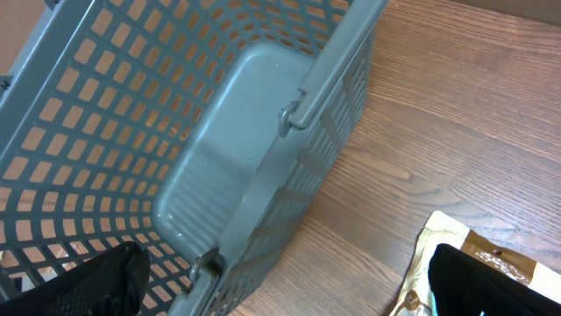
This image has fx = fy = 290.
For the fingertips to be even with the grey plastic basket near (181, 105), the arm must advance 35.4 cm.
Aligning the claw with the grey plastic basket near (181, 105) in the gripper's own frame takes 15.2 cm to the left and 4.6 cm down.
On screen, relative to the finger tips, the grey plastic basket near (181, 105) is higher.
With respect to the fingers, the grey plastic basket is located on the left.
